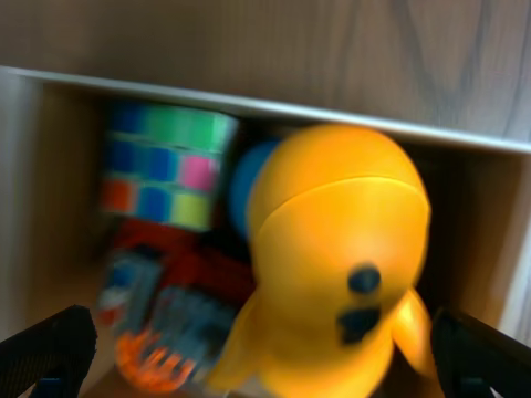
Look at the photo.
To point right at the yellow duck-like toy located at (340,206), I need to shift 2.3 cm to the right and 2.7 cm up.
